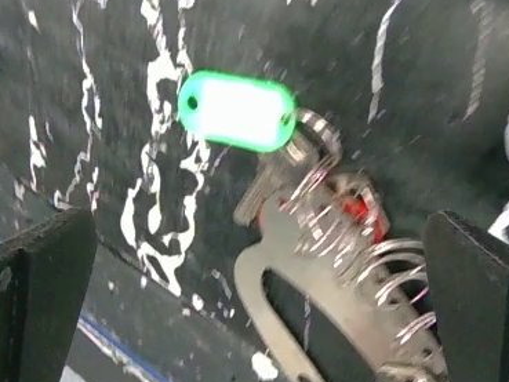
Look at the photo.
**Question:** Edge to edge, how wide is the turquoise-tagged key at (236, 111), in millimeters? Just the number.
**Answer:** 24

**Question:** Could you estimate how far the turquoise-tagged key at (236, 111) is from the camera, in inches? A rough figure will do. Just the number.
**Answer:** 8

